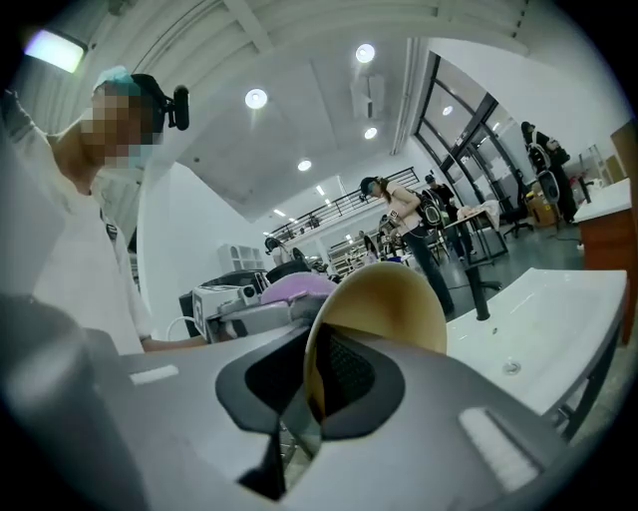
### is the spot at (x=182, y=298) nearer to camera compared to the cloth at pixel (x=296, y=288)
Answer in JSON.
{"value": false}

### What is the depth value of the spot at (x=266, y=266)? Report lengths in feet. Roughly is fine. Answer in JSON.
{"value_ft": 12}

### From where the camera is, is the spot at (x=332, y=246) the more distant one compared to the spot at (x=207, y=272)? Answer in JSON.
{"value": true}

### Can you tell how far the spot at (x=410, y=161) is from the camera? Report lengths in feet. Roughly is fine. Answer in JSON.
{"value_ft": 17}

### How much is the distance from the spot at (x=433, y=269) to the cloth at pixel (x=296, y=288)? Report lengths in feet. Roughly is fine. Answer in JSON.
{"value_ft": 5}

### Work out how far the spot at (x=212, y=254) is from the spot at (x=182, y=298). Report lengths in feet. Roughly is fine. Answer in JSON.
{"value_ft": 5}

